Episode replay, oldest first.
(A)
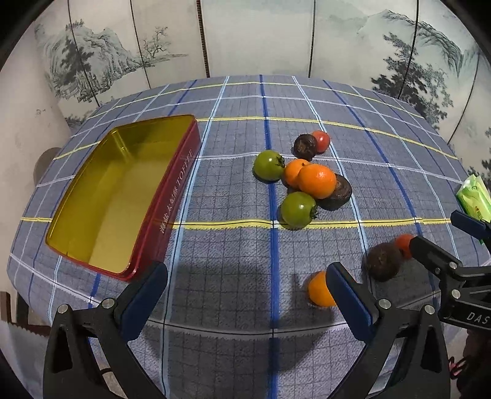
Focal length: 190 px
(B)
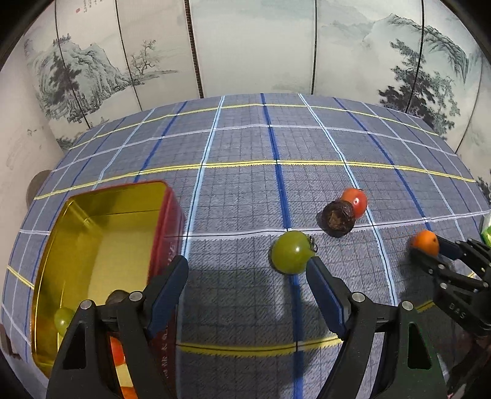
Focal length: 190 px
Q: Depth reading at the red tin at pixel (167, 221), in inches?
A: 6.0 in
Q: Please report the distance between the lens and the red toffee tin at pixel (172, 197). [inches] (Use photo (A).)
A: 7.6 in
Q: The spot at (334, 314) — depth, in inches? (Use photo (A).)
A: 5.5 in
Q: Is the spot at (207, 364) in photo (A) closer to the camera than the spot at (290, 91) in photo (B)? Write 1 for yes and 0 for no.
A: 1
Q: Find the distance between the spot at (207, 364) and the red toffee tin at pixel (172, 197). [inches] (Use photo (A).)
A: 6.8 in
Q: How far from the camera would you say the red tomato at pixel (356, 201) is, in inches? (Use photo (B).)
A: 6.7 in
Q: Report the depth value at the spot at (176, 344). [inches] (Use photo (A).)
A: 5.1 in
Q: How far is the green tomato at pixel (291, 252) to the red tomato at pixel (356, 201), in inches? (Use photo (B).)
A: 3.7 in
